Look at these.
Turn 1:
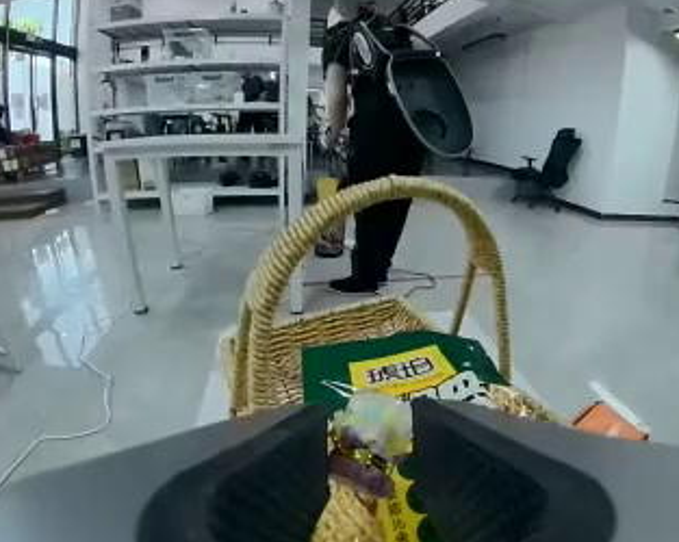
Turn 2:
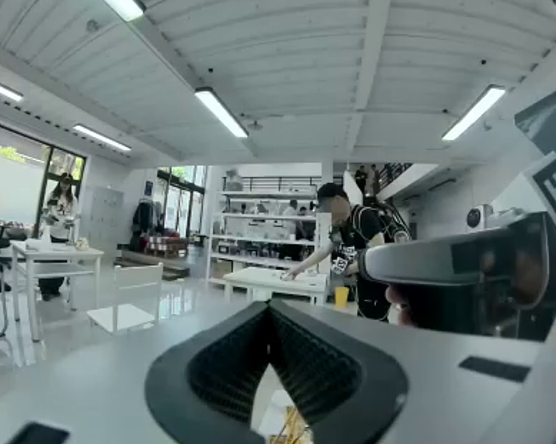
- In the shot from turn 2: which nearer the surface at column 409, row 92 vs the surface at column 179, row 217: the surface at column 409, row 92
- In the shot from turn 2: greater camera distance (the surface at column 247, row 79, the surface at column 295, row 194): the surface at column 295, row 194
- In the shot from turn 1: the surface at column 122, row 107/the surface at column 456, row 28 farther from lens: the surface at column 456, row 28
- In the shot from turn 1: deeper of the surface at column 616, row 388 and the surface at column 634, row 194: the surface at column 634, row 194
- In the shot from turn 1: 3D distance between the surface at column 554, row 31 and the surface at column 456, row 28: 1.5 meters
